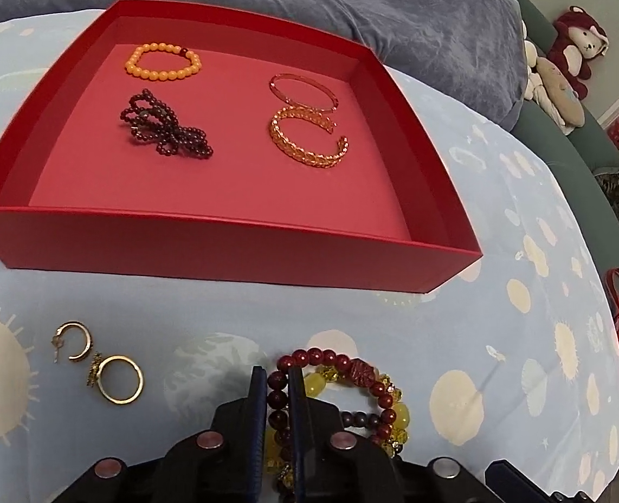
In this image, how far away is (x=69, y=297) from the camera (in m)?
0.119

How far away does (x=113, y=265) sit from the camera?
12.5 centimetres

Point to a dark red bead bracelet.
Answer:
(325, 359)

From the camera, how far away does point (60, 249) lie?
0.350ft

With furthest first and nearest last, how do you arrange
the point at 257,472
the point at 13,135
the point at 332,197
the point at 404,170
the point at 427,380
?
the point at 404,170
the point at 332,197
the point at 427,380
the point at 13,135
the point at 257,472

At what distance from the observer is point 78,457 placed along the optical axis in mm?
88

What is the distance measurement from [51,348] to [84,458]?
0.159 feet

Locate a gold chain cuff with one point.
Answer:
(308,140)

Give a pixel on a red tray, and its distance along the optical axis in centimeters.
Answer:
[221,249], 12.6 centimeters

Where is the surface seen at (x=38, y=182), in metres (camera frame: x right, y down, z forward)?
(-0.146, -0.043, 0.136)

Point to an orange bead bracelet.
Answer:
(161, 63)

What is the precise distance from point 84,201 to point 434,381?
0.216m

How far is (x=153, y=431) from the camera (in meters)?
0.107

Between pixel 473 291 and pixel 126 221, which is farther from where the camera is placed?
pixel 473 291

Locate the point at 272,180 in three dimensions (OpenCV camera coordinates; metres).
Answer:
(-0.022, -0.043, 0.199)

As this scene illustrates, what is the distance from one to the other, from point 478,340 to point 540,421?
100mm

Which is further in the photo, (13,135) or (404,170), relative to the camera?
(404,170)

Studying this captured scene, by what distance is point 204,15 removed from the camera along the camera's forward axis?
0.228 m

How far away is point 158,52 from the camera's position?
9.25 inches

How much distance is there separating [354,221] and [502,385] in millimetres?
155

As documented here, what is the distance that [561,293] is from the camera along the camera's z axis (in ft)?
0.990

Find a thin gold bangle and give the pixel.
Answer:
(303, 91)
